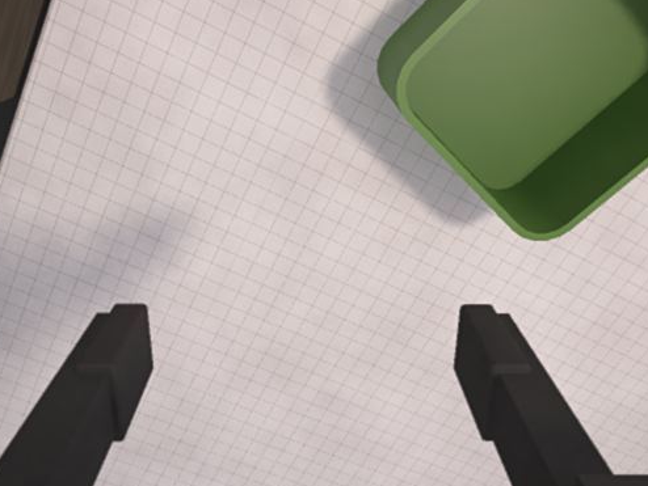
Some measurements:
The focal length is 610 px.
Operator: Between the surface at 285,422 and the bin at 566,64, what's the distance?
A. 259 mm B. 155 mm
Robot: A
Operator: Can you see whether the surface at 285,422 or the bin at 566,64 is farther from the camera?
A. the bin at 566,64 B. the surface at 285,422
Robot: B
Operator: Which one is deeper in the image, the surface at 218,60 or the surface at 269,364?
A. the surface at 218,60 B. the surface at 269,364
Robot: B
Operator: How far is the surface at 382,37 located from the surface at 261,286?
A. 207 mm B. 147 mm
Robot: B
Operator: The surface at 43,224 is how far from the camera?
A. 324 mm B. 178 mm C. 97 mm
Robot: A
